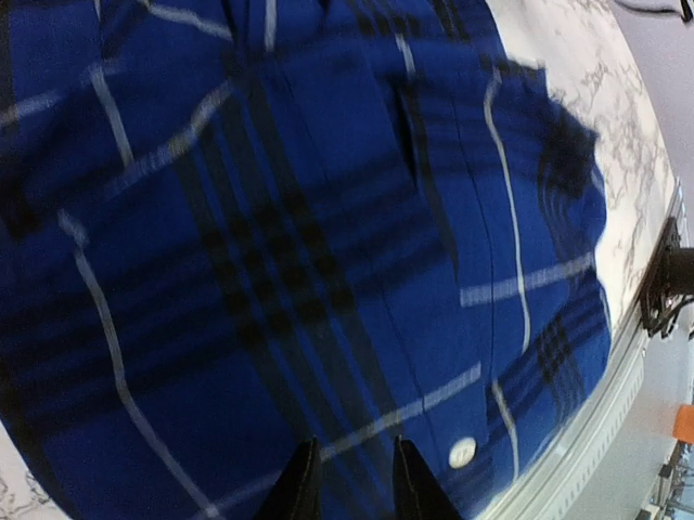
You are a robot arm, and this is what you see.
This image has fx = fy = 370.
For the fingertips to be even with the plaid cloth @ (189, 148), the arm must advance 5.1 centimetres.
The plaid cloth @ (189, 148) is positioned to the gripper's left.
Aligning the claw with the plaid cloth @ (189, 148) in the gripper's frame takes 5.5 centimetres to the left and 7.7 centimetres up.
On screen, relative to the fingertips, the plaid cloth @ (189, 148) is higher.
